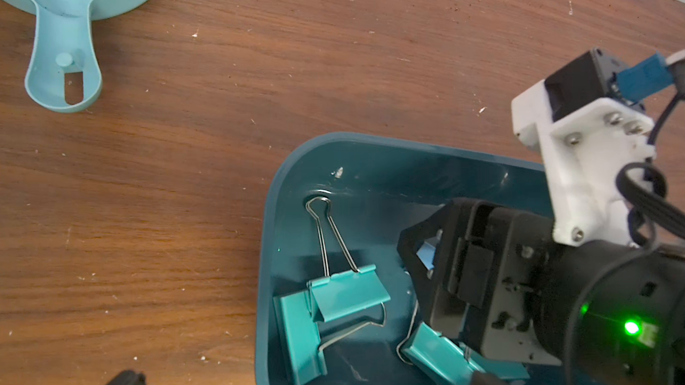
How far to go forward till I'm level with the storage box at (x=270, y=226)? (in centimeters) That'd be 9 cm.
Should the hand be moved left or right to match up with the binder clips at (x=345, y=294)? The binder clips at (x=345, y=294)? right.
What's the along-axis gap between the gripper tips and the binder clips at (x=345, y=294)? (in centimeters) About 11 cm, forward only.
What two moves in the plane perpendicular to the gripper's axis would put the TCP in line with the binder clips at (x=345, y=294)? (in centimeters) It's 3 cm to the right and 8 cm down in the gripper's frame.
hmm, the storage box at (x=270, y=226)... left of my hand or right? That's left.
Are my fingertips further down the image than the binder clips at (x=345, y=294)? Yes.
